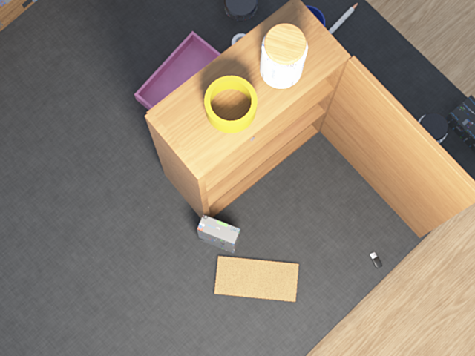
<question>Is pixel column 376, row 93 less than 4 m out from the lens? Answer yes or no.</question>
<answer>yes</answer>
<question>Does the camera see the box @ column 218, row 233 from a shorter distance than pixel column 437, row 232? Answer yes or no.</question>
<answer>yes</answer>
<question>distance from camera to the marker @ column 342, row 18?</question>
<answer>approximately 2.20 m</answer>
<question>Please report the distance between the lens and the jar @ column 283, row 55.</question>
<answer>approximately 1.49 m</answer>
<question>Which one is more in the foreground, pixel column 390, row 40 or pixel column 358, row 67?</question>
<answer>pixel column 358, row 67</answer>
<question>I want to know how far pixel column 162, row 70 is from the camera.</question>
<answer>approximately 2.15 m</answer>
